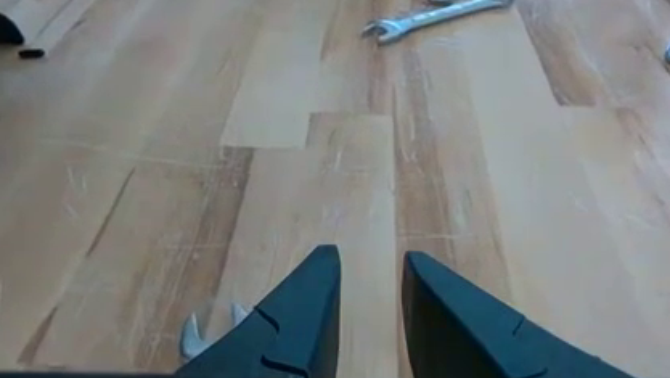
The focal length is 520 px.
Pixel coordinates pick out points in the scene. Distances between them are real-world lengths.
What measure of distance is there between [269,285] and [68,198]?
0.107 metres

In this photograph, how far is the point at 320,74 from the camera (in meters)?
0.309

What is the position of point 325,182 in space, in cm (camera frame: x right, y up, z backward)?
(-0.5, 0.3, -24.3)

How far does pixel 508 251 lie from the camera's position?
0.214 m

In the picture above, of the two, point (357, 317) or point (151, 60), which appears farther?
point (151, 60)

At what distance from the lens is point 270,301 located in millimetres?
78

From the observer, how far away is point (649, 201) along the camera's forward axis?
0.234m

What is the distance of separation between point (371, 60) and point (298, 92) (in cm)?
5.6

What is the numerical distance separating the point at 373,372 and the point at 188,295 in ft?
0.248

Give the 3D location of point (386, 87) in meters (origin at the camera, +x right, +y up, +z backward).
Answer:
(0.029, 0.058, -0.300)

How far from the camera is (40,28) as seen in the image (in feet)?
1.160

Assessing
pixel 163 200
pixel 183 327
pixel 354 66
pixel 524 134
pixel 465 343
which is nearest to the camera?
pixel 465 343

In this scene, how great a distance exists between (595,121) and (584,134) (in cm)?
1.5

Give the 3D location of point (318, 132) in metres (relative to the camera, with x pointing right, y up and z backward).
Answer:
(-0.008, 0.029, -0.269)

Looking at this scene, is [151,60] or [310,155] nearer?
[310,155]

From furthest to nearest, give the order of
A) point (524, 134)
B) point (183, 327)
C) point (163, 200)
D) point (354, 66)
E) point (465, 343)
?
point (354, 66)
point (524, 134)
point (163, 200)
point (183, 327)
point (465, 343)

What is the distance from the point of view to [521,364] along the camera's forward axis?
0.201 ft

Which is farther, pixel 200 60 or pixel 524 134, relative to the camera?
pixel 200 60

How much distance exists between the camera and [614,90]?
0.974 ft

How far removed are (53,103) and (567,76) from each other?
297 millimetres

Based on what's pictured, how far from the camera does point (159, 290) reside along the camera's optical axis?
0.199 m

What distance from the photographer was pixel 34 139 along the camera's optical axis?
26.6 centimetres

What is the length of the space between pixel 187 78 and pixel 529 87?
200 millimetres
